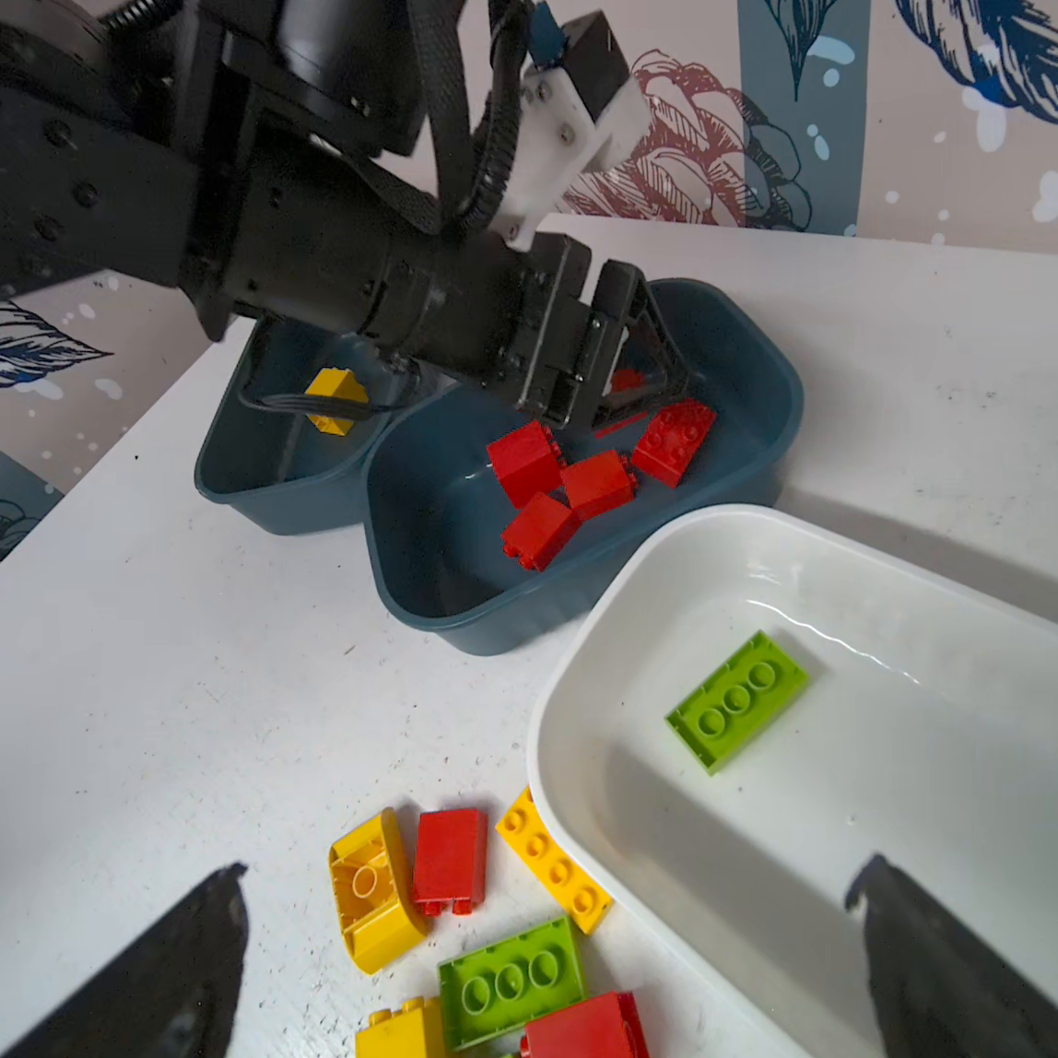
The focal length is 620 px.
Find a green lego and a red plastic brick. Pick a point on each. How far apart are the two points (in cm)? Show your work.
Green lego: at (746, 693), depth ≈ 29.3 cm
Red plastic brick: at (452, 831), depth ≈ 30.6 cm
Offset in the image plane ≈ 15.6 cm
Depth offset = 30.6 - 29.3 = 1.3 cm
Total distance = √(offset in the image plane² + depth offset²) = √(15.6² + 1.3²) = 15.7 cm
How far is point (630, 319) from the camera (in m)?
0.26
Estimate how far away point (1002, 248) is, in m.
0.41
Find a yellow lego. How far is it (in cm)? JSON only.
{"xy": [519, 827], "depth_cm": 29.9}
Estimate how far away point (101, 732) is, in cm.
43.8
